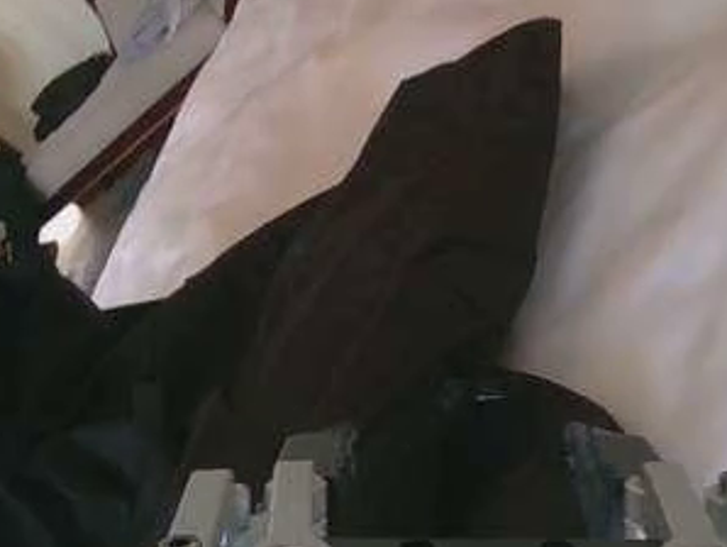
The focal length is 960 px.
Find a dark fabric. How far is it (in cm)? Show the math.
Location: (74, 84)
Endpoints: (37, 120), (103, 55)
Apparent span = √((103 - 37)² + (120 - 55)²) = 93 px
Actual span ≈ 39.4 cm
Distance = focal length · actual span / apparent span = 960 · 39.4 / 93 = 406.7 cm
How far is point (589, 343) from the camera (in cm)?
32.6
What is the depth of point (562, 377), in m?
0.325
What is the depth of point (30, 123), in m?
4.399
